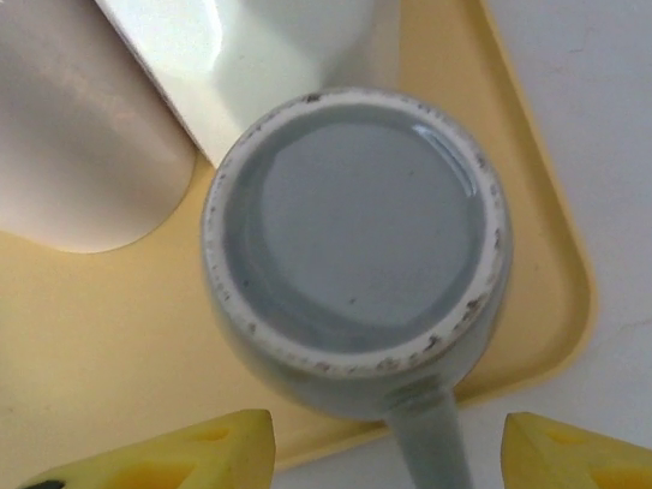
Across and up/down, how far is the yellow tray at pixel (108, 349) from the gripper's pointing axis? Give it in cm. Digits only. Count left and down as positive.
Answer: (10.4, 3.4)
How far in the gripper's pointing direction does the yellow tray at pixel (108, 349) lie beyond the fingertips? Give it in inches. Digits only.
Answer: 2.8
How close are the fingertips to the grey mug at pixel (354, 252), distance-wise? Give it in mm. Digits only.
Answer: 38
